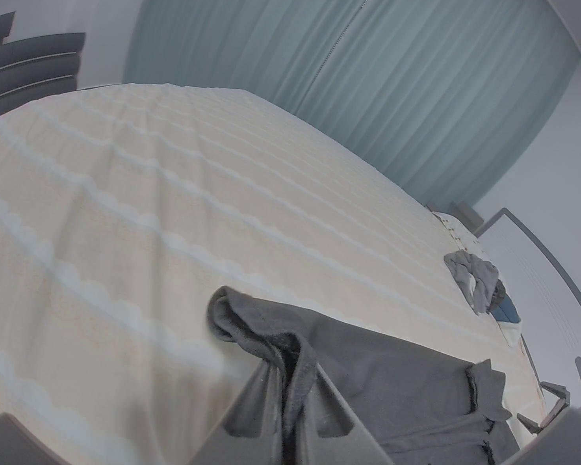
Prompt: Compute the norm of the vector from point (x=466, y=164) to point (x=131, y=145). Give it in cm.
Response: About 197.7 cm

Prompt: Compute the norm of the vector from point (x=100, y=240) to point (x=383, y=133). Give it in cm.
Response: About 160.7 cm

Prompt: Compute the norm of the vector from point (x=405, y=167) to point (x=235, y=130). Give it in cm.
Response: About 142.6 cm

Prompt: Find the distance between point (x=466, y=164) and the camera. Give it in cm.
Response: About 128.8 cm

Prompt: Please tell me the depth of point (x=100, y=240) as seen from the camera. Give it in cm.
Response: About 12.0 cm

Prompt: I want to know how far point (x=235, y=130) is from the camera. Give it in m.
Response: About 0.435 m

